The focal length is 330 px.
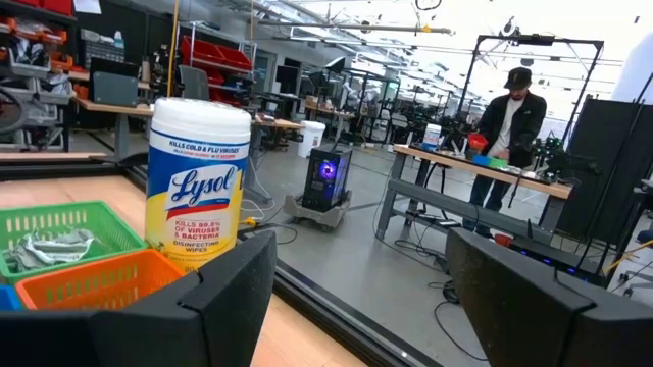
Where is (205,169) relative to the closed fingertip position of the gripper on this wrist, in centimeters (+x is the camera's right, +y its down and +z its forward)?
(-13.6, -3.4, 22.8)

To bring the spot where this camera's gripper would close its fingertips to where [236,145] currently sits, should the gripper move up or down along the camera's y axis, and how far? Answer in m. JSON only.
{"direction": "up", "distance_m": 0.061}

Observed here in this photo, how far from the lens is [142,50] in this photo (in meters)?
3.787

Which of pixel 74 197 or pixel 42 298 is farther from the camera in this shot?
pixel 74 197

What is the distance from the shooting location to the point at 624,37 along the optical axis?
11.608 ft

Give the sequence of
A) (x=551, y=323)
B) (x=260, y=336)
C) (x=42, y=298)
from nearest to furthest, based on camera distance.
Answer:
(x=551, y=323) < (x=42, y=298) < (x=260, y=336)

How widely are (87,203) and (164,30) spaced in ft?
14.305

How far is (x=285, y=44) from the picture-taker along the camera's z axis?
5.154 m

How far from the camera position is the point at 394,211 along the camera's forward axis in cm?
295.2

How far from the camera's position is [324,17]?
195.72 inches

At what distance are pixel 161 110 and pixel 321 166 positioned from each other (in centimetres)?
245.4

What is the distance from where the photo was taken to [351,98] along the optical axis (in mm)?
5103

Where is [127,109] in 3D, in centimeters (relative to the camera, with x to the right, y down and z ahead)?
(-137.8, -51.5, 224.3)

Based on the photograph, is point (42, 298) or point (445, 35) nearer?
point (42, 298)

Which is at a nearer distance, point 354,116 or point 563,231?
point 563,231

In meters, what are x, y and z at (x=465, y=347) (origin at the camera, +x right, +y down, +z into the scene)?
(0.711, 0.840, 1.696)

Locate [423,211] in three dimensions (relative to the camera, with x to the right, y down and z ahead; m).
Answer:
(0.891, 0.249, 3.082)

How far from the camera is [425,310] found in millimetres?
1945

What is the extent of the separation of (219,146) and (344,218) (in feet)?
9.097

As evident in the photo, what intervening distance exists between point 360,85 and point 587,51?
2.781 metres

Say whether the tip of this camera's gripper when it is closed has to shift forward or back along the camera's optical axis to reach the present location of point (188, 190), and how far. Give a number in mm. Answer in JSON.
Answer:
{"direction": "forward", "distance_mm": 231}

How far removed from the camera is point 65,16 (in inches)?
89.13

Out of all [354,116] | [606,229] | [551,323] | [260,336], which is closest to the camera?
[551,323]

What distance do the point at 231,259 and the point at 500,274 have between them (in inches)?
2.52

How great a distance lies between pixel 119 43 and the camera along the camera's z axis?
341.2 cm

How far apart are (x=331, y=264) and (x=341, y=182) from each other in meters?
0.869

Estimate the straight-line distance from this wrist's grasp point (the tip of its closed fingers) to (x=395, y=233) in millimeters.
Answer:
2964
